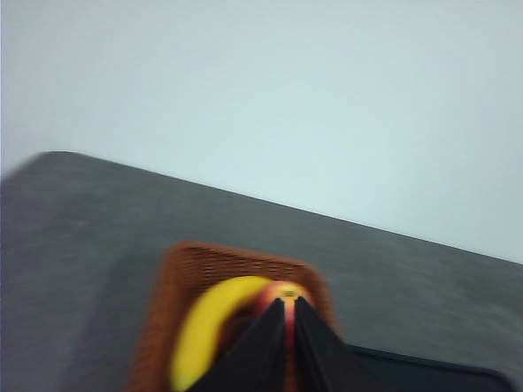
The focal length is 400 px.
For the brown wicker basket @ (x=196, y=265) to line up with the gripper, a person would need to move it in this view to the right.
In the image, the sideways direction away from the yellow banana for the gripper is right.
